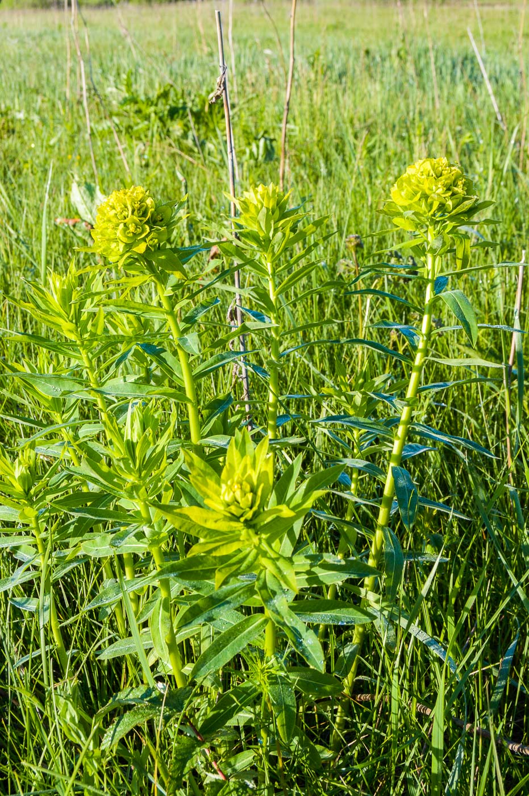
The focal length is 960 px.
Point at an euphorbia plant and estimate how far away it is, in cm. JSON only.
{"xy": [429, 245], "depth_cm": 101.0}
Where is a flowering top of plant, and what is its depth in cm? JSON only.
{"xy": [245, 510], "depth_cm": 81.1}
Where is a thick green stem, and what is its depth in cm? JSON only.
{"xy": [391, 481], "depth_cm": 102.9}
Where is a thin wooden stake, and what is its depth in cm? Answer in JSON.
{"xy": [230, 179], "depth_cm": 127.5}
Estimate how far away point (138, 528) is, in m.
0.95
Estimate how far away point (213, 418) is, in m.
1.04
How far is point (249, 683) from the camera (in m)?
0.92
